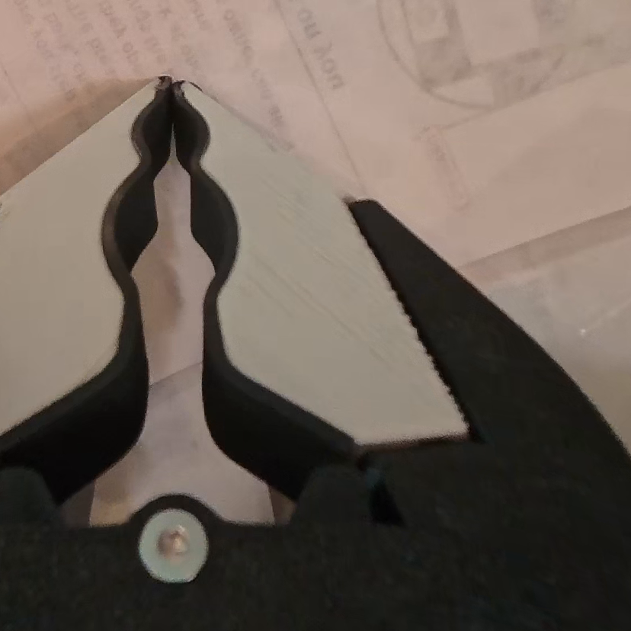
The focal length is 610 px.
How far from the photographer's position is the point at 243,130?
111 mm

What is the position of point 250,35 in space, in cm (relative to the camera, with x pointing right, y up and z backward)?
(-1.5, 6.6, -13.3)

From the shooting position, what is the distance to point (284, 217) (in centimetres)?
9.5

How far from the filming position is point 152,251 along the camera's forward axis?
152mm

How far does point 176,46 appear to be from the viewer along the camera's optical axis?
132 millimetres

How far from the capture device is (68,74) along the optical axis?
0.433ft

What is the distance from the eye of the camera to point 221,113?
113 mm

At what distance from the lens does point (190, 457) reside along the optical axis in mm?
176

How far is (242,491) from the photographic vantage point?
7.12 inches

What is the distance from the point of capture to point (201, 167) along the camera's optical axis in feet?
0.329

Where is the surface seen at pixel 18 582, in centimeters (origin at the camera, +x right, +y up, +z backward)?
(-2.4, -2.0, -5.2)
